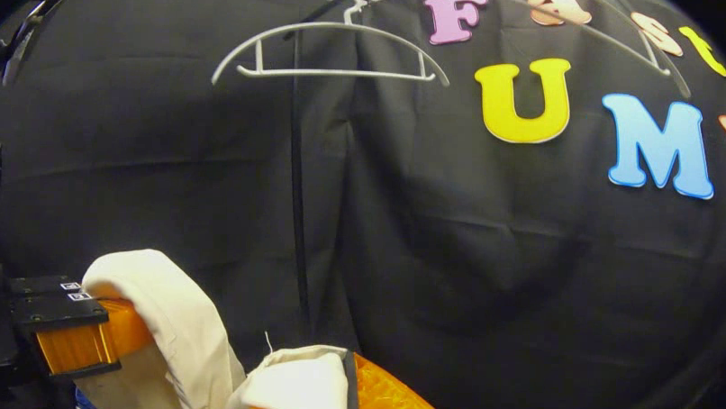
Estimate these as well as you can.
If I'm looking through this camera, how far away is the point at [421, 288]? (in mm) The point at [421, 288] is at a depth of 860 mm.
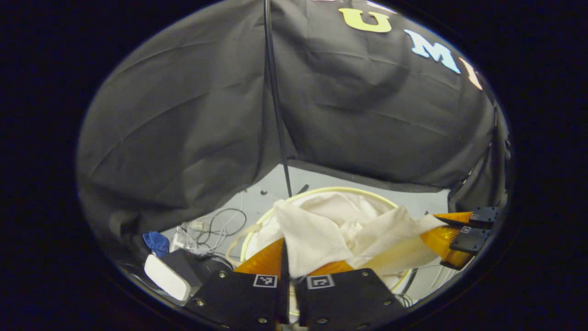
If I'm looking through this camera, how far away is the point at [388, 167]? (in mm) The point at [388, 167] is at a depth of 666 mm.
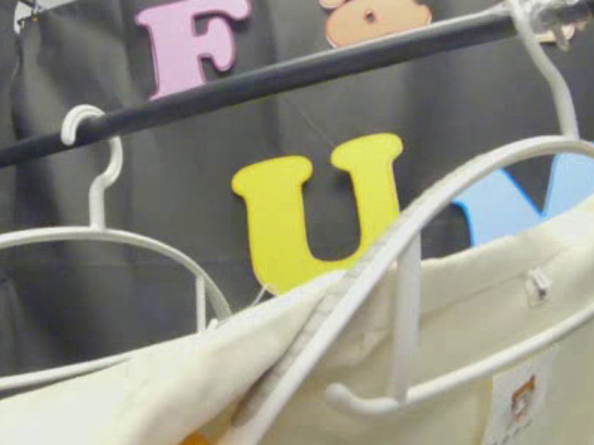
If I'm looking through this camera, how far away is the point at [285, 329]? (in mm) The point at [285, 329] is at a depth of 135 mm.
